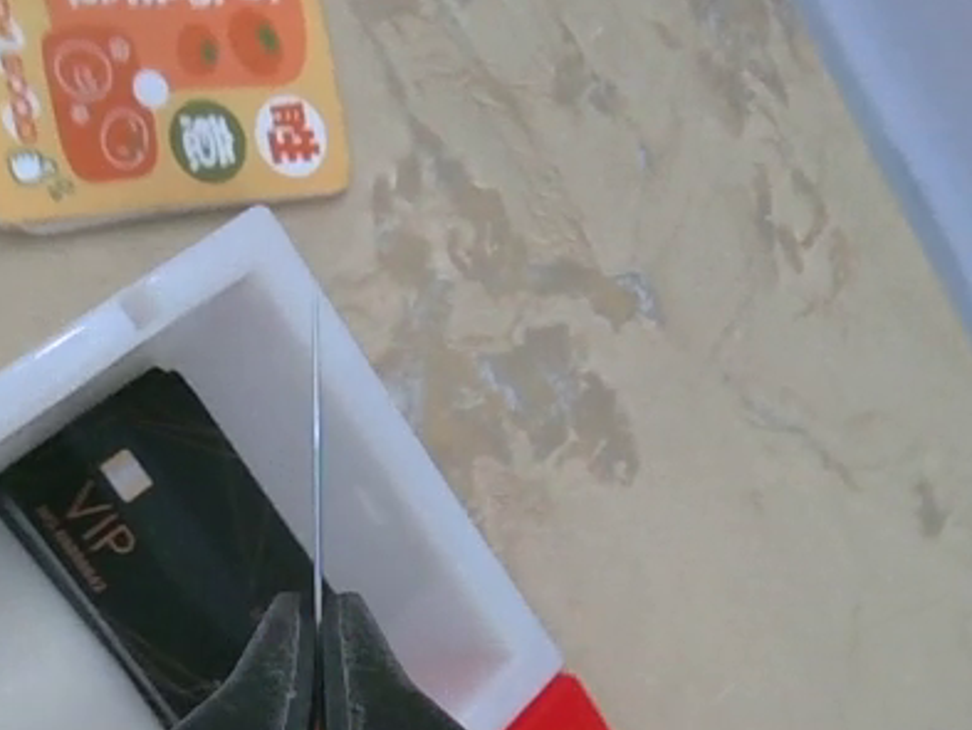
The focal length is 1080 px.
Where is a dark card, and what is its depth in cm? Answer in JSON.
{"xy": [129, 503], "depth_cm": 26.6}
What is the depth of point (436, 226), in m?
0.328
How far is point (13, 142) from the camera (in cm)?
26.1
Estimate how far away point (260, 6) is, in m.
0.294
